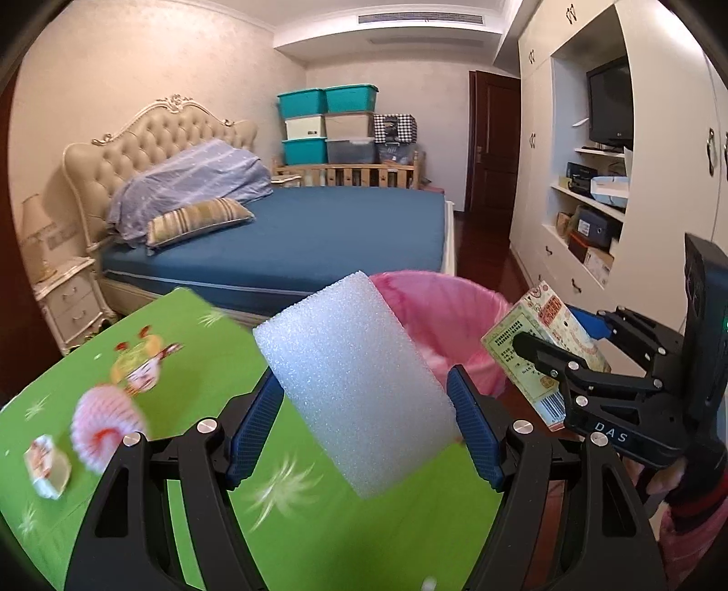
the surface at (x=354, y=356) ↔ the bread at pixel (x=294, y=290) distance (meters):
No bread in this image
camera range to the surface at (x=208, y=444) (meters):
0.060
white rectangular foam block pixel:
(x=351, y=387)
